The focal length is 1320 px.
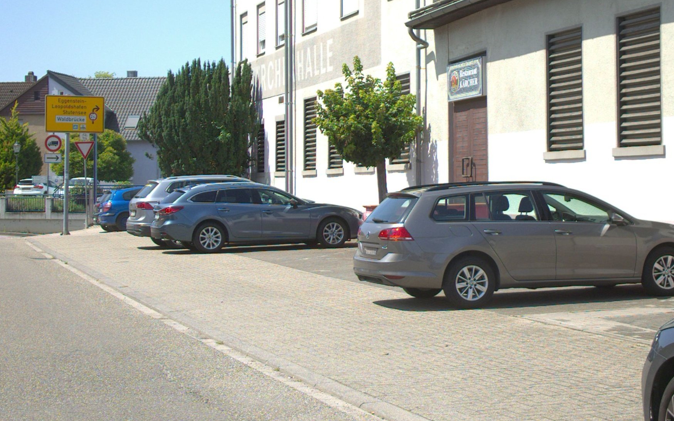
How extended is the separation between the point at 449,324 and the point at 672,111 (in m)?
6.94

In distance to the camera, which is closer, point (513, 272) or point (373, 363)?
point (373, 363)

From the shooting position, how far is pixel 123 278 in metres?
21.4

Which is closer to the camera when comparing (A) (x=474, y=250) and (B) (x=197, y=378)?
(B) (x=197, y=378)

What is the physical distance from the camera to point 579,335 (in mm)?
12975

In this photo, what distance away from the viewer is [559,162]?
22.9 metres

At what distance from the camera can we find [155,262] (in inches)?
975

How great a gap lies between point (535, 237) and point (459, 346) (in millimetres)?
3825

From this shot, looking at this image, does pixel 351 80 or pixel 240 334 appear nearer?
pixel 240 334

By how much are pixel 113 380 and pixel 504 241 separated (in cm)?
656

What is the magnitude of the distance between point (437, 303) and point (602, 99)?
6.59 m

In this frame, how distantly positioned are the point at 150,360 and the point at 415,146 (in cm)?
1755

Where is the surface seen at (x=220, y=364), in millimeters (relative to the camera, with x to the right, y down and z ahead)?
(-1018, 1338, 11517)

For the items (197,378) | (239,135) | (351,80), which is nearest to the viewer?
(197,378)

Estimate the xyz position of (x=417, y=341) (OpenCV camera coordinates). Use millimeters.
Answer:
(771, 1250, 12664)

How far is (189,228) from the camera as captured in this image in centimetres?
2800

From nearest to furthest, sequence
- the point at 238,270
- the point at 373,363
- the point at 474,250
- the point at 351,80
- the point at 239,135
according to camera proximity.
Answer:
1. the point at 373,363
2. the point at 474,250
3. the point at 238,270
4. the point at 351,80
5. the point at 239,135

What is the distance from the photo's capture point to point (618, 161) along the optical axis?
2099 centimetres

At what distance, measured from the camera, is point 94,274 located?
2232 cm

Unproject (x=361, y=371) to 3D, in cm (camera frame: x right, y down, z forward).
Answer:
(20, 132, 1093)

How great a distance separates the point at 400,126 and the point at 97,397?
1906 centimetres

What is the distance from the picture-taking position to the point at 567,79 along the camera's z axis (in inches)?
899

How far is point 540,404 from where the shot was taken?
30.4 ft
